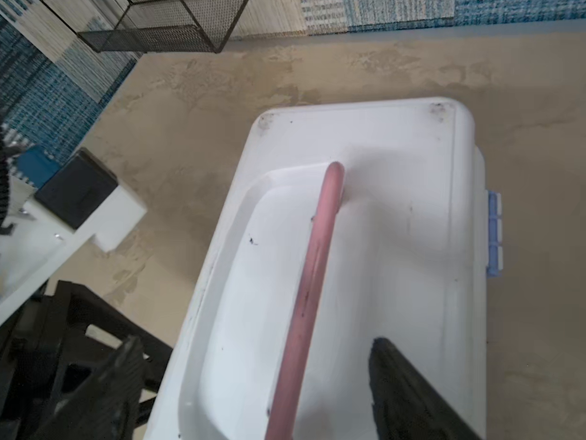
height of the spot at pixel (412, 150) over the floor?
~128 mm
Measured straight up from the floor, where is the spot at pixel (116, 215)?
~183 mm
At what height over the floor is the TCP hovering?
~189 mm
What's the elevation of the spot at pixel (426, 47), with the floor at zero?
~0 mm
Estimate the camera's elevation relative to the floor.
~284 mm
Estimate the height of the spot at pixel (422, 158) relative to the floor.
~128 mm
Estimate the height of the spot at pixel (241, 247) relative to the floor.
~128 mm
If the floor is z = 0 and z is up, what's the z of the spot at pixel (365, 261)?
~128 mm
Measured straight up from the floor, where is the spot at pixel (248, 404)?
~126 mm
